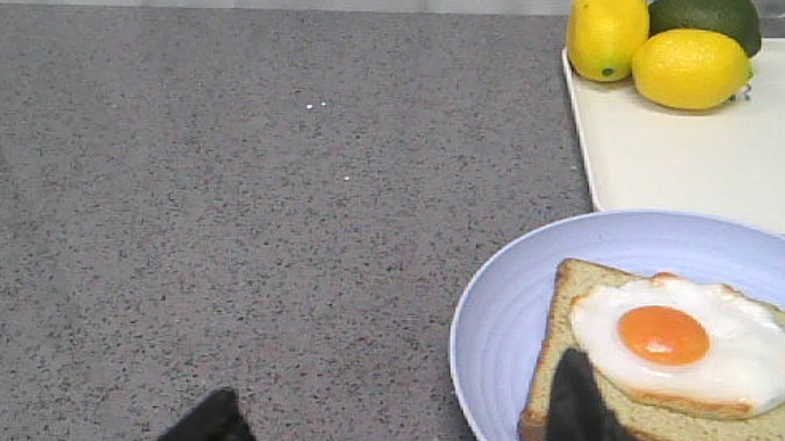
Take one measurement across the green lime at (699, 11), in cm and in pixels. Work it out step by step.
Physical span: about 7.6 cm
Opposite edges: (654, 1), (758, 25)
Span in the image = sqrt((758 - 654)^2 + (25 - 1)^2) = 107 px
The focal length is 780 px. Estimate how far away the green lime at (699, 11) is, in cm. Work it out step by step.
Distance from the camera = focal length * physical span / span in the image = 780 * 7.6 / 107 = 55.4 cm
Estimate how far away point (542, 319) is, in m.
0.40
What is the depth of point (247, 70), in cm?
63.5
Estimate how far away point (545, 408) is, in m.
0.34
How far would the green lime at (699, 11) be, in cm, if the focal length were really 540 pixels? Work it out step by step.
Distance from the camera = focal length * physical span / span in the image = 540 * 7.6 / 107 = 38.4 cm
